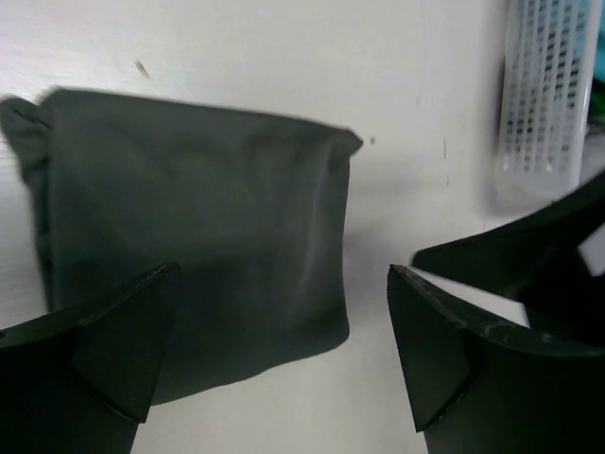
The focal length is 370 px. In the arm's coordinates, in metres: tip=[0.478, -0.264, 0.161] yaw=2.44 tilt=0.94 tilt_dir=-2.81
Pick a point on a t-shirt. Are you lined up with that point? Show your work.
T-shirt: pixel (189, 218)
Going straight down, the gripper lands at: (181, 235)
Offset right in the image ≈ 0.007 m
Offset up in the image ≈ 0.012 m
Image right, in the arm's axes = (cos(yaw), sin(yaw)) = (cos(2.44), sin(2.44)) = (-0.764, 0.645)
Image up, in the arm's axes = (-sin(yaw), cos(yaw)) = (-0.645, -0.764)
Move = offset right · image right + offset up · image up = 0.007 · (-0.764, 0.645) + 0.012 · (-0.645, -0.764) = (-0.013, -0.005) m
Goal = tip + move = (0.478, -0.264) + (-0.013, -0.005) = (0.465, -0.269) m
Distance to move = √((-0.013)² + (-0.005)²) = 0.014 m
Lined up (within 0.02 m)? 0.014 < 0.02, so yes
